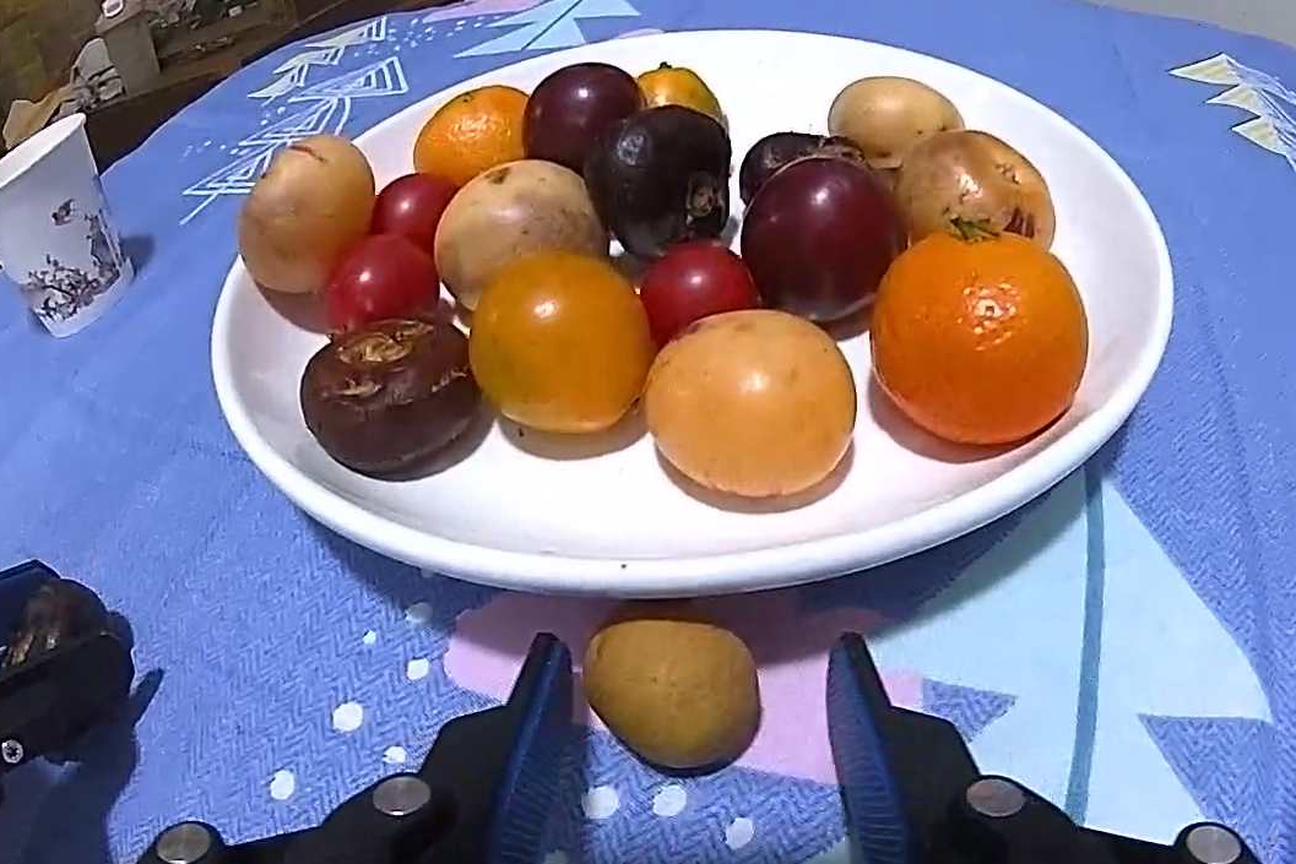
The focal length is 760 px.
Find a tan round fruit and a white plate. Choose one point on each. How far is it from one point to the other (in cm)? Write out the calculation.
Tan round fruit: pixel (748, 405), depth ≈ 13.2 cm
White plate: pixel (564, 520), depth ≈ 14.9 cm
Difference in the image plane ≈ 4.1 cm
Depth difference = 14.9 − 13.2 = 1.7 cm
Straight-line distance = √(difference in the image plane² + depth difference²) = √(4.1² + 1.7²) = 4.4 cm
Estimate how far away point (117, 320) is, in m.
0.245
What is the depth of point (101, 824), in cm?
11.2
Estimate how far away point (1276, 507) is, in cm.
14.4
